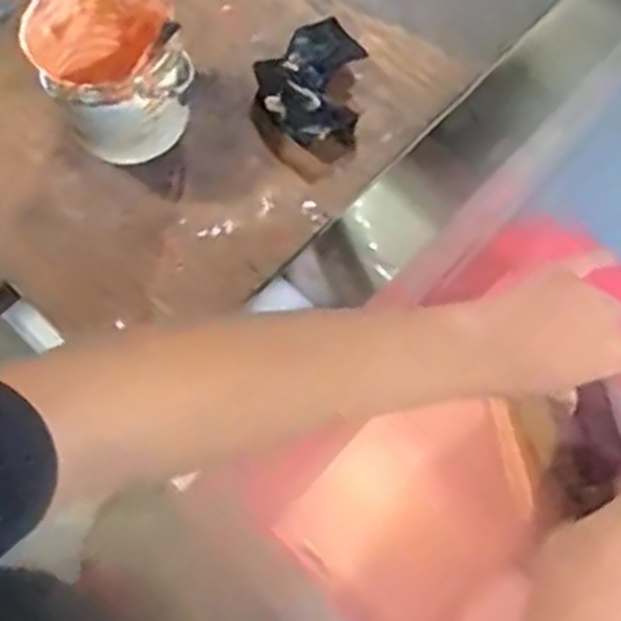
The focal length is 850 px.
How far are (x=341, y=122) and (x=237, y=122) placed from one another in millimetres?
96

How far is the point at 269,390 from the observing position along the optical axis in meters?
0.42

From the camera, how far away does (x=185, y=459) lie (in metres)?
0.41

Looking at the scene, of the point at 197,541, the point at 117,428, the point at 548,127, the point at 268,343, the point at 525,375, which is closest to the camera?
the point at 117,428

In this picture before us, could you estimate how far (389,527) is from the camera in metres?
0.64

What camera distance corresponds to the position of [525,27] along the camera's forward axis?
78.8 centimetres

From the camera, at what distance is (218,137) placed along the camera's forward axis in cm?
75.3

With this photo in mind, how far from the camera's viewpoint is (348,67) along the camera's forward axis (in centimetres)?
76.1

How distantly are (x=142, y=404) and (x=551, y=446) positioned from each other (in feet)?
1.01

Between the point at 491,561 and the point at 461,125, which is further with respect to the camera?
the point at 461,125

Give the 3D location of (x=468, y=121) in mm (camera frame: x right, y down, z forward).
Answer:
(293, -352, 1555)

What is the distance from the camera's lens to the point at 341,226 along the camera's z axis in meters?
1.31

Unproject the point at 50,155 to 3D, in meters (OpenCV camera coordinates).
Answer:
(-0.243, -0.145, 0.774)

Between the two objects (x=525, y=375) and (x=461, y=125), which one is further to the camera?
(x=461, y=125)

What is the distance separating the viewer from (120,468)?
15.01 inches

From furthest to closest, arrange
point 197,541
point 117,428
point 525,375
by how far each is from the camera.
point 197,541 → point 525,375 → point 117,428

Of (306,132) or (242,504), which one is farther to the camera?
(306,132)

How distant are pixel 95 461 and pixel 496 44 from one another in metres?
0.60

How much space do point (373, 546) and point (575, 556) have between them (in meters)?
0.17

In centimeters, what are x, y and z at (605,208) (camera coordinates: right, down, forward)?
(24.3, -8.5, 70.1)

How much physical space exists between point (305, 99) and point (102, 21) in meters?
0.20

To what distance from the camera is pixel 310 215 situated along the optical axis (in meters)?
0.73

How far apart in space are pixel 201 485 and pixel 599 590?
27.0 cm
